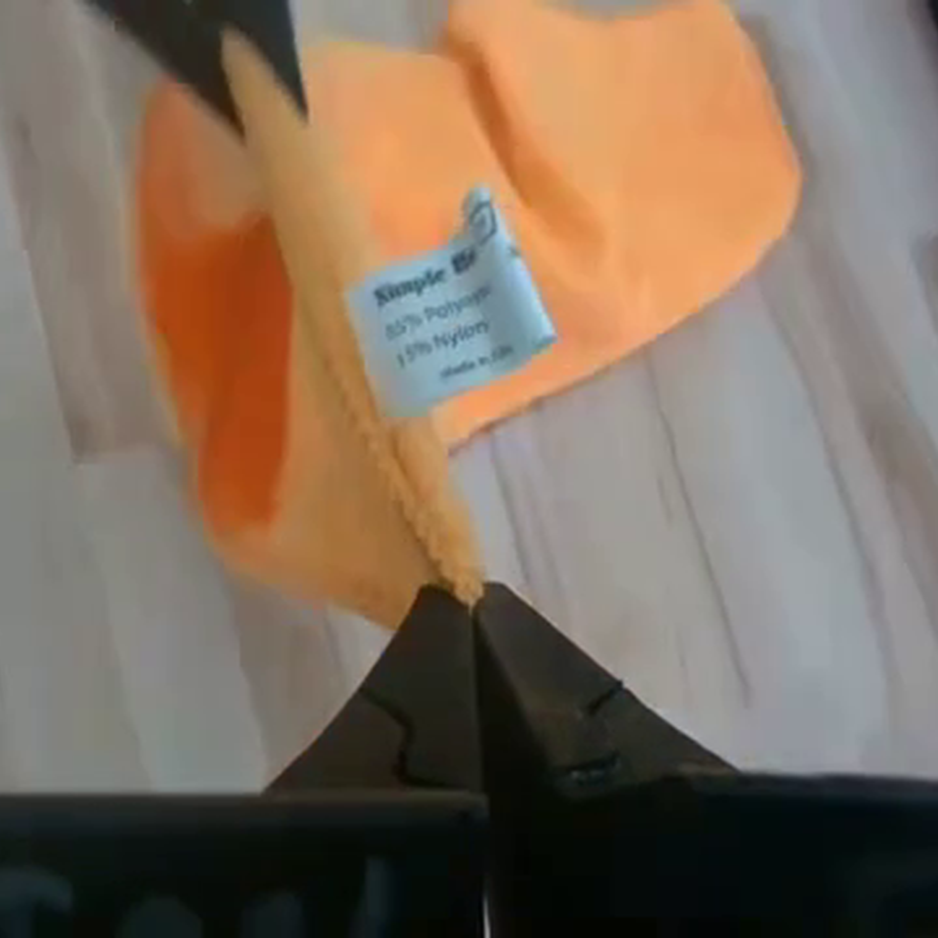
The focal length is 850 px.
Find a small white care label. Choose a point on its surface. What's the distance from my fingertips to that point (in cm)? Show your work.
Where the fingertips would meet: at (450, 619), depth ≈ 10.9 cm
Small white care label: at (454, 326), depth ≈ 11.6 cm
Ahead = object depth − fingertip depth = 11.6 − 10.9 = 0.7 cm
Right of the fingertips ≈ 0.1 cm
Down from the fingertips ≈ -3.9 cm
Distance = √(ahead² + right² + down²) = √(0.7² + 0.1² + (-3.9)²) = 4.0 cm
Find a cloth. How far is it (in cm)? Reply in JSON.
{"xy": [605, 118], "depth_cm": 33.6}
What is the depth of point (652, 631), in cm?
32.5
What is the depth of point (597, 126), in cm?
33.4
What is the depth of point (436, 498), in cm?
11.4
